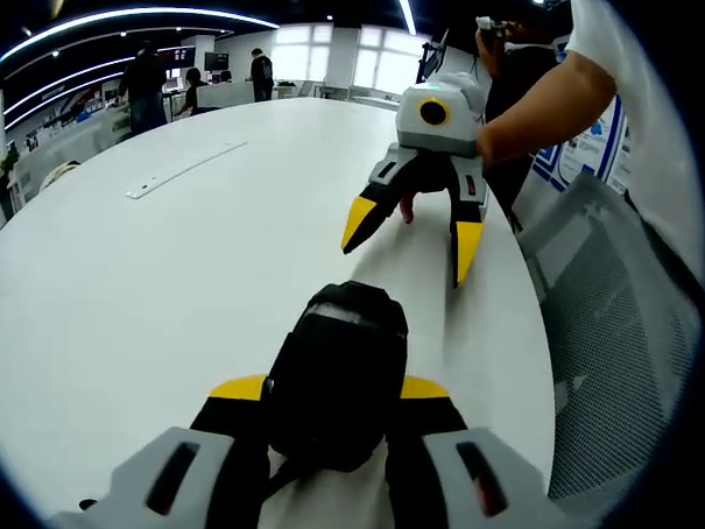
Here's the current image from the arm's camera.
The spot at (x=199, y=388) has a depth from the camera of 4.7 in.
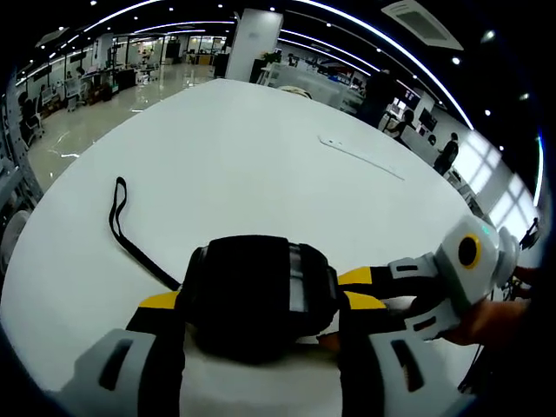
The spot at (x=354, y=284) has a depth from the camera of 5.3 in.
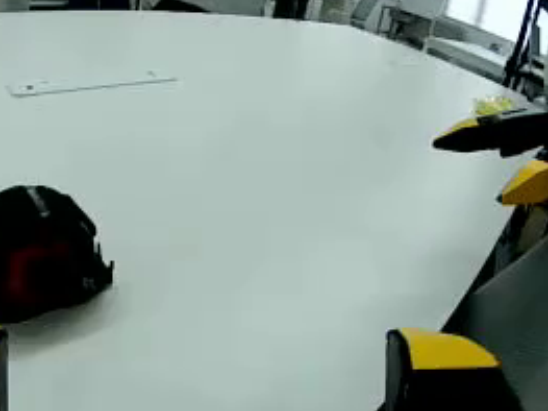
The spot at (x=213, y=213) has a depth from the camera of 16.7 in.
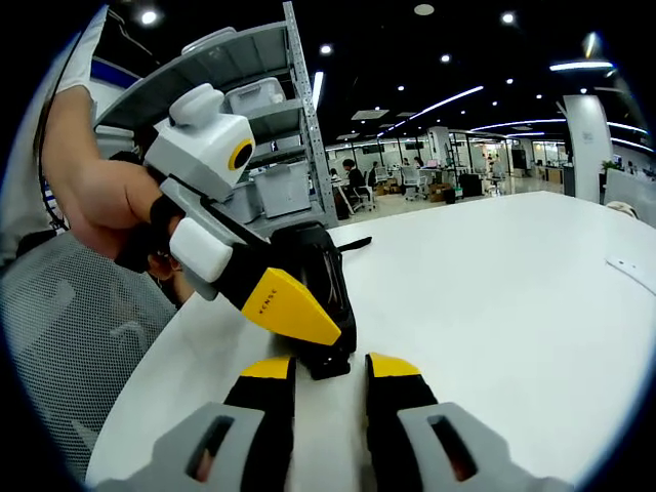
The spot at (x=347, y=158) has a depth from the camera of 213.6 in.
